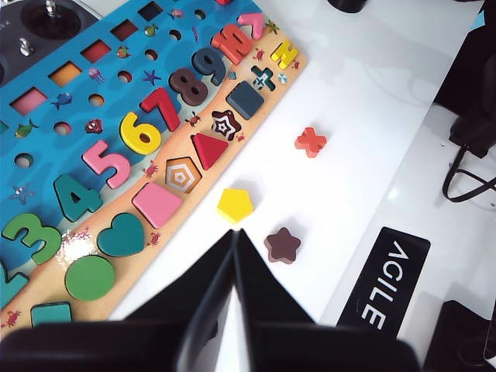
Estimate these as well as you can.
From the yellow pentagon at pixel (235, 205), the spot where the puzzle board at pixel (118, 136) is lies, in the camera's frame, 122mm left, 76mm up and 27mm back.
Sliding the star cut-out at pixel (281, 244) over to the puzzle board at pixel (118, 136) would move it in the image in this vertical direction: up.
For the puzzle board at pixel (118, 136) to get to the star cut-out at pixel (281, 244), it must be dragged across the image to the right.
